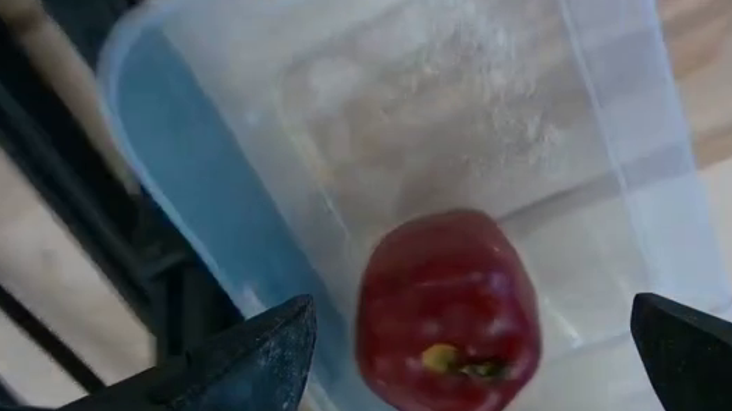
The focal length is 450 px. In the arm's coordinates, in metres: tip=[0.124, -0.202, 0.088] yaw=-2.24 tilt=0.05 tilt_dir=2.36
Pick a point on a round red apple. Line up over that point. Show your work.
Round red apple: pixel (447, 321)
Spot straight below the gripper: (468, 261)
Offset right in the picture ≈ -0.006 m
Offset up in the picture ≈ -0.015 m
Picture right, in the arm's axes = (cos(yaw), sin(yaw)) = (cos(-2.24), sin(-2.24)) = (-0.620, -0.784)
Picture up, in the arm's axes = (-sin(yaw), cos(yaw)) = (0.784, -0.620)
Move = offset right * picture right + offset up * picture up = -0.006 * (-0.620, -0.784) + (-0.015) * (0.784, -0.620) = (-0.008, 0.014) m
Goal = tip + move = (0.124, -0.202) + (-0.008, 0.014) = (0.116, -0.188) m
Distance to move = sqrt((-0.008)^2 + 0.014^2) = 0.016 m
Already lined up (within 0.02 m)? 0.016 < 0.02, so yes
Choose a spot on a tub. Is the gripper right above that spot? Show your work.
Tub: pixel (401, 148)
Spot straight below the gripper: (468, 261)
Offset right in the picture ≈ -0.026 m
Offset up in the picture ≈ 0.019 m
Picture right, in the arm's axes = (cos(yaw), sin(yaw)) = (cos(-2.24), sin(-2.24)) = (-0.620, -0.784)
Picture up, in the arm's axes = (-sin(yaw), cos(yaw)) = (0.784, -0.620)
Move = offset right * picture right + offset up * picture up = -0.026 * (-0.620, -0.784) + 0.019 * (0.784, -0.620) = (0.031, 0.009) m
Goal = tip + move = (0.124, -0.202) + (0.031, 0.009) = (0.155, -0.193) m
Distance to move = sqrt(0.031^2 + 0.009^2) = 0.032 m
Lined up (within 0.02 m)? 0.032 >= 0.02, so no
